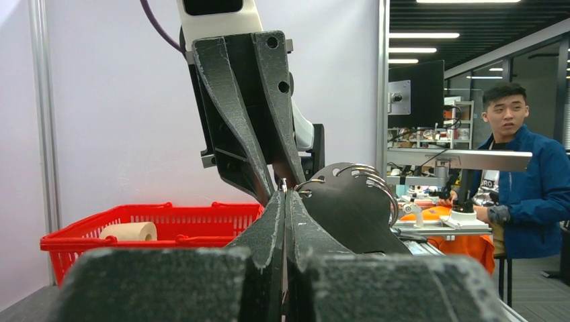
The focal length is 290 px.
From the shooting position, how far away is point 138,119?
2.942 ft

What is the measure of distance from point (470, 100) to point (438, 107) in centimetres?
495.4

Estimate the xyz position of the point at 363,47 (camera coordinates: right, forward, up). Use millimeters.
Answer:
(220, 863, 340)

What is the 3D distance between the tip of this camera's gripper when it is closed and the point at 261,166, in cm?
3.2

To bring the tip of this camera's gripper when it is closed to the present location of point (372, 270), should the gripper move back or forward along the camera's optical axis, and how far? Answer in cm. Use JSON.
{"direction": "back", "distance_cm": 11.7}

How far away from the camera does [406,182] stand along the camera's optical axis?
3.237 ft

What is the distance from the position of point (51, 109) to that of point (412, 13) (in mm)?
4257

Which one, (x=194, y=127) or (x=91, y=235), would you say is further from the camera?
(x=194, y=127)

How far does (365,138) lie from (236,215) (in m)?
0.459

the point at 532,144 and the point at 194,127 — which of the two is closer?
the point at 194,127

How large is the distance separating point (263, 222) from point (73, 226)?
0.776 meters

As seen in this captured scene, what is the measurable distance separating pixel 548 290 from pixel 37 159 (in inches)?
129.01

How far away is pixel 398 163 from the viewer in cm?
100.4

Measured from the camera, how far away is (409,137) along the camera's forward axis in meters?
1.025

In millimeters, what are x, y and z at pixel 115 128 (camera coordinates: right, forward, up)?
(-545, 900, 104)

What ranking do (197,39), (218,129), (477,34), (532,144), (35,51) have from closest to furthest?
1. (197,39)
2. (218,129)
3. (35,51)
4. (532,144)
5. (477,34)

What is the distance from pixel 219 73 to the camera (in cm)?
19.1

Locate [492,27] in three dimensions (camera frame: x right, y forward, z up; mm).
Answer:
(2855, 4045, 1891)

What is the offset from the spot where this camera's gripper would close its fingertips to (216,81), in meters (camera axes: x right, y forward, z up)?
(-0.047, 0.041, 0.071)

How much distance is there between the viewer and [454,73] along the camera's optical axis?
5163 mm

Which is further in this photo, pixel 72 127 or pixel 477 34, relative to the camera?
pixel 477 34

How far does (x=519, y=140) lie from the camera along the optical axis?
4.591ft

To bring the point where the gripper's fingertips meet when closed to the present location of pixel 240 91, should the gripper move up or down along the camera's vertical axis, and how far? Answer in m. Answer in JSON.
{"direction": "up", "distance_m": 0.070}

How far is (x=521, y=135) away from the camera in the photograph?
55.08 inches

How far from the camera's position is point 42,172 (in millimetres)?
888

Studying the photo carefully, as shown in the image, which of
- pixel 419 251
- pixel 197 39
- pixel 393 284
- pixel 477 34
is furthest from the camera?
pixel 477 34

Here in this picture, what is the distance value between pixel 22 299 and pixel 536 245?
2007mm
